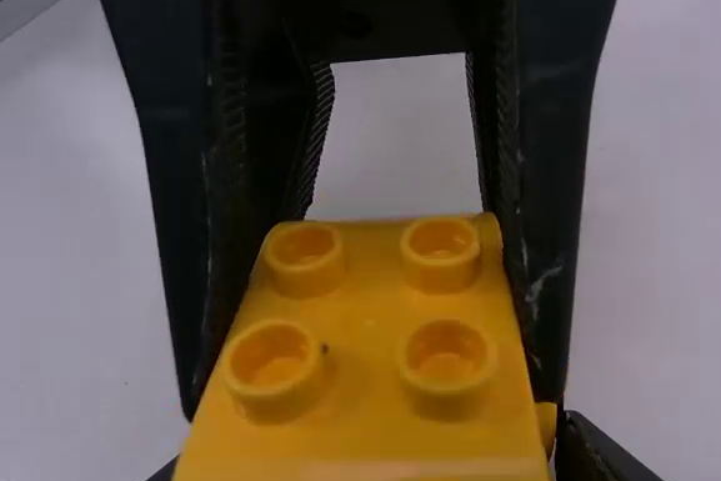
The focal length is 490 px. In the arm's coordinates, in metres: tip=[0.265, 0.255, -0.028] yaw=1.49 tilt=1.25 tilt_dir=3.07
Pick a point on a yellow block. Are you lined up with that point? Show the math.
Yellow block: at (365, 426)
Going straight down, the gripper lands at: (404, 442)
Offset right in the picture ≈ -0.003 m
Offset up in the picture ≈ -0.020 m (measured parallel to the ground, though from here the point appears above the landing spot)
Picture right, in the arm's axes = (cos(yaw), sin(yaw)) = (cos(1.49), sin(1.49)) = (0.081, 0.997)
Picture up, in the arm's axes = (-sin(yaw), cos(yaw)) = (-0.997, 0.081)
Move = offset right × picture right + offset up × picture up = -0.003 × (0.081, 0.997) + (-0.020) × (-0.997, 0.081) = (0.020, -0.005) m
Goal = tip + move = (0.265, 0.255) + (0.020, -0.005) = (0.285, 0.250) m
Distance to move = √(0.020² + (-0.005)²) = 0.021 m
Lined up (within 0.02 m)? 0.021 ≥ 0.02, so no
